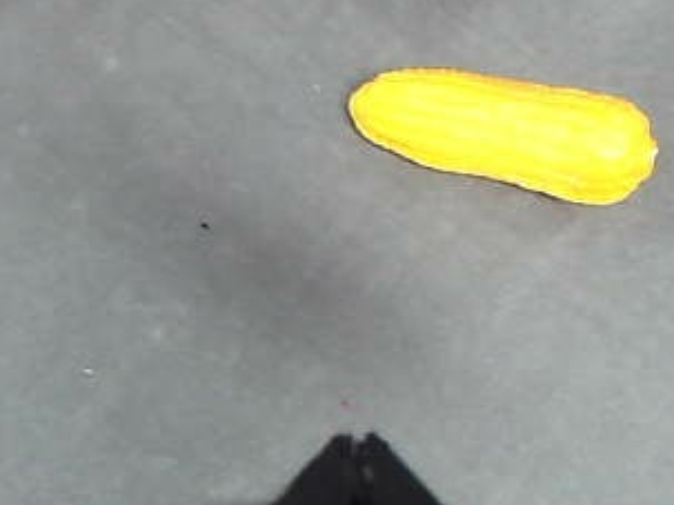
the spot at pixel (x=430, y=252) depth - 45.2 centimetres.
the spot at pixel (x=341, y=74) depth from viewpoint - 49.0 centimetres.
the spot at pixel (x=621, y=361) depth from viewpoint - 42.0 centimetres.
camera depth of the spot at pixel (x=652, y=477) - 40.3 centimetres.
lens-to-spot at pixel (x=16, y=443) distance - 46.3 centimetres.
